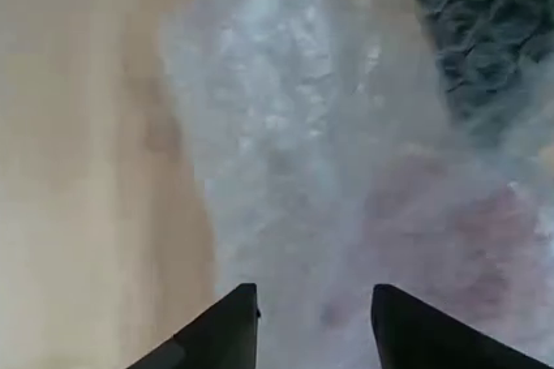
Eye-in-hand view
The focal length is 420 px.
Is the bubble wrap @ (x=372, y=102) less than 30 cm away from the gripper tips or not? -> Yes.
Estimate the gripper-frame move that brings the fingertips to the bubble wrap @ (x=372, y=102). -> 3.9 cm right, 4.2 cm up and 14.2 cm forward.
